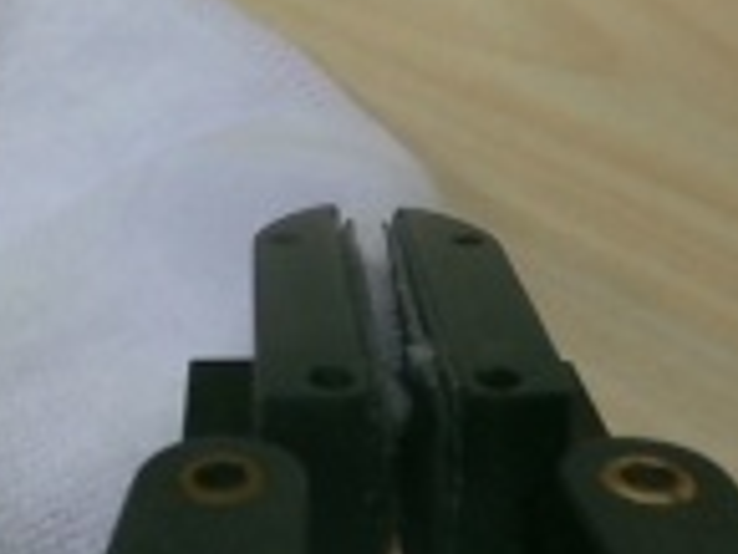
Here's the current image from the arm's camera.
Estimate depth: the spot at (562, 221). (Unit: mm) ~162 mm
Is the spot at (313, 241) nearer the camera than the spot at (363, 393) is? Nope
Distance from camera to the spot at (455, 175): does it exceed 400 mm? Nope
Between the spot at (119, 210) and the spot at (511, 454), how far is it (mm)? ~86 mm
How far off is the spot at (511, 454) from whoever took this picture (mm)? ~79 mm
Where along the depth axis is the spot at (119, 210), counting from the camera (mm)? ~149 mm
